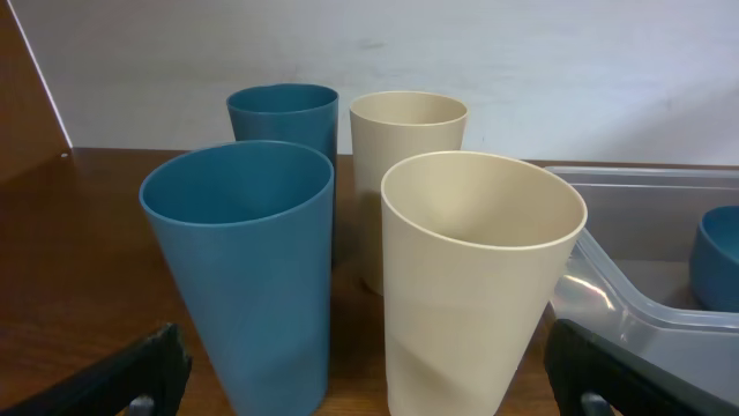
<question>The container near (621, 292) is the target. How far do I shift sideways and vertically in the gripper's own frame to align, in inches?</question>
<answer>5.9 inches right; 2.7 inches down</answer>
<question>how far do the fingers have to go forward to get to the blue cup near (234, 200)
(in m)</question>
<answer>0.137 metres</answer>
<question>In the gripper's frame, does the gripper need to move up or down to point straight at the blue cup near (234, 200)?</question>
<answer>Down</answer>
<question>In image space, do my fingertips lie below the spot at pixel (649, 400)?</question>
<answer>No</answer>
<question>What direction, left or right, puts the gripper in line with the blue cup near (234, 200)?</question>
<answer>Left</answer>
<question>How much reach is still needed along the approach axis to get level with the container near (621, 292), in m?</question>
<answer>0.106 metres</answer>
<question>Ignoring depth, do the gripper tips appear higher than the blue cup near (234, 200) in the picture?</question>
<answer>No</answer>
